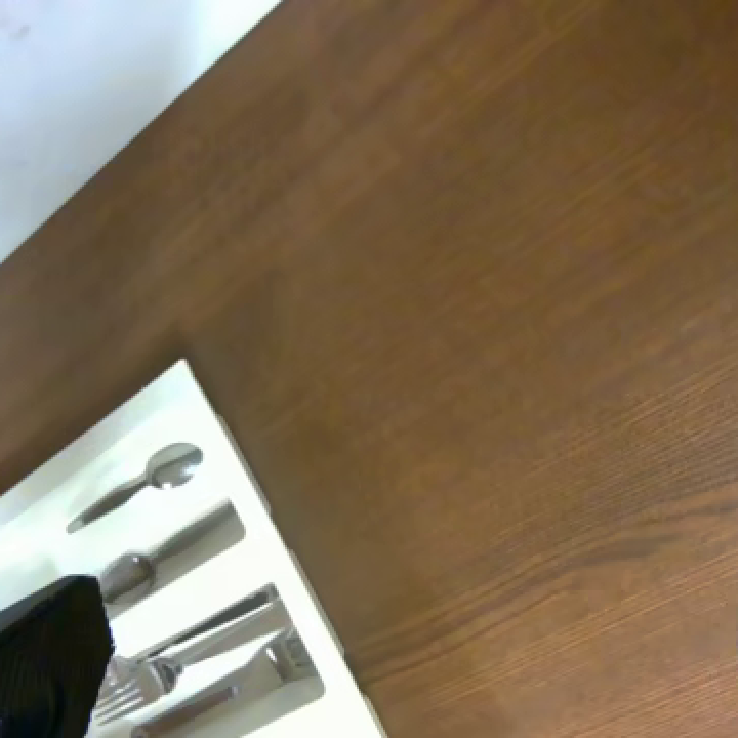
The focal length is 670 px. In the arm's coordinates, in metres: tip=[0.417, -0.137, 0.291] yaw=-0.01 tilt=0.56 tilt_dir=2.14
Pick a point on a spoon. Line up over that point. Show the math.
Spoon: at (171, 464)
Where the gripper would land: (591, 443)
Offset right in the image ≈ -0.284 m
Offset up in the image ≈ -0.024 m
Image right, in the arm's axes = (cos(yaw), sin(yaw)) = (cos(-0.01), sin(-0.01)) = (1.000, -0.010)
Image up, in the arm's axes = (-sin(yaw), cos(yaw)) = (0.010, 1.000)
Move = offset right × image right + offset up × image up = -0.284 × (1.000, -0.010) + (-0.024) × (0.010, 1.000) = (-0.284, -0.021) m
New position = tip + move = (0.417, -0.137) + (-0.284, -0.021) = (0.133, -0.158) m
Distance to move = √((-0.284)² + (-0.021)²) = 0.285 m
Lined up to begin with (within 0.02 m)? 0.285 ≥ 0.02, so no
